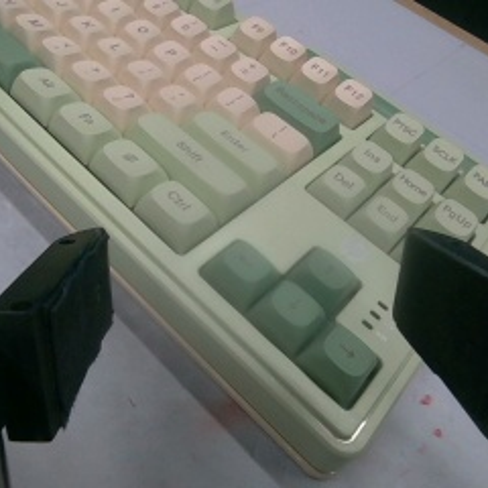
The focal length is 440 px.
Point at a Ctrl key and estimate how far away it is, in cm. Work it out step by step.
Location: (173, 212)
Endpoints: (151, 190), (200, 239)
Apparent span = sqrt((200 - 151)**2 + (239 - 190)**2) = 69 px
Physical span ~ 2.2 cm
Distance from the camera = focal length * physical span / apparent span = 440 * 2.2 / 69 = 14.0 cm
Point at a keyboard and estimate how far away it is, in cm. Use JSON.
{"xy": [192, 133], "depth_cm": 16.6}
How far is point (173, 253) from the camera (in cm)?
13.7
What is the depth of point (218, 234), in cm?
14.4
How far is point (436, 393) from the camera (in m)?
0.155
